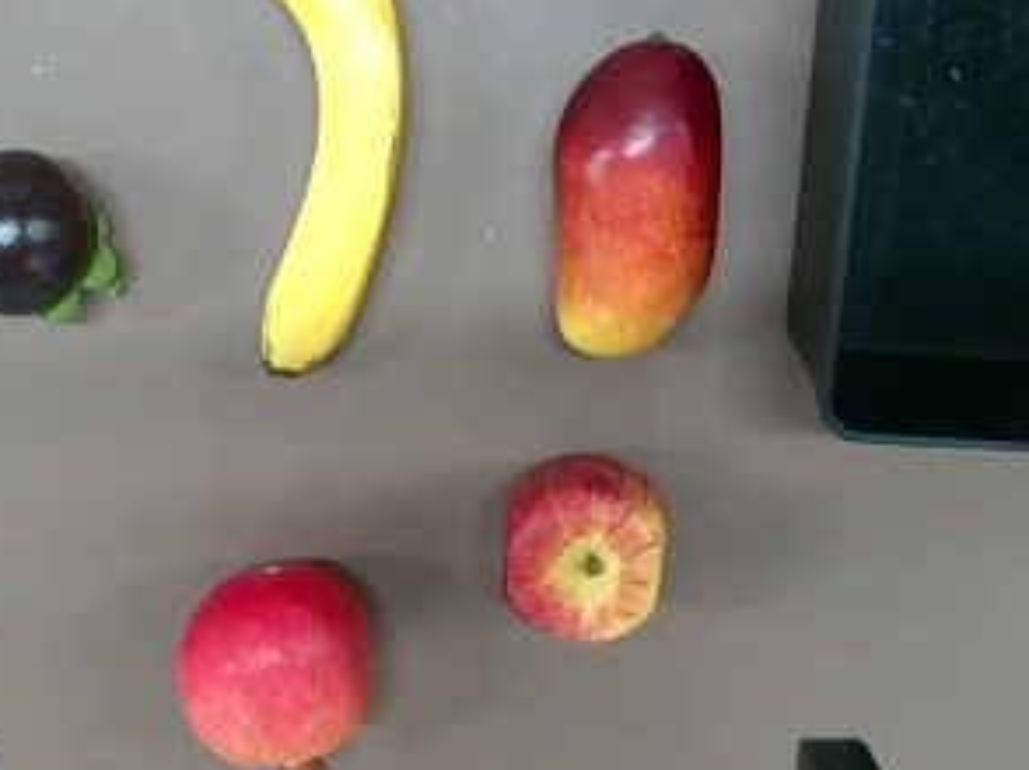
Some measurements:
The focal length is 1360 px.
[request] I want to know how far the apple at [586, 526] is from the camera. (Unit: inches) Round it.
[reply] Its depth is about 20 in.
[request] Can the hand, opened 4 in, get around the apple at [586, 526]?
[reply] yes
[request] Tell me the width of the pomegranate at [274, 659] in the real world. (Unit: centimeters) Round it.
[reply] 7 cm or so.
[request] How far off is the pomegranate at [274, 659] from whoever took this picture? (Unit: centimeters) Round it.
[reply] The depth is 51 cm.
